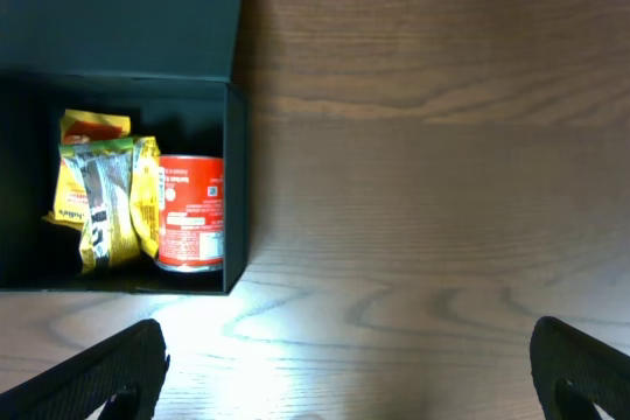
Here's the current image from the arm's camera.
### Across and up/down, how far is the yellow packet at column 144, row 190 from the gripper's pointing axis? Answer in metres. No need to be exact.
0.18 metres left, then 0.06 metres down.

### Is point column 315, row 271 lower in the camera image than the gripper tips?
Nope.

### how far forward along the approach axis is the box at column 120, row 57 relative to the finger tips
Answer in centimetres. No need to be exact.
25 centimetres.

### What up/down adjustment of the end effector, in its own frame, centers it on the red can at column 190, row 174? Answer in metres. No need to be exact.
0.04 metres down.

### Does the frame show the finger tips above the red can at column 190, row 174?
Nope.

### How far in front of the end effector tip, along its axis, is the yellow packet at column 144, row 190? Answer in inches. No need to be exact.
10 inches.

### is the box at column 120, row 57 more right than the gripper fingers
Nope.

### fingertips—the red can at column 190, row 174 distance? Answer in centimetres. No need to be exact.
27 centimetres.

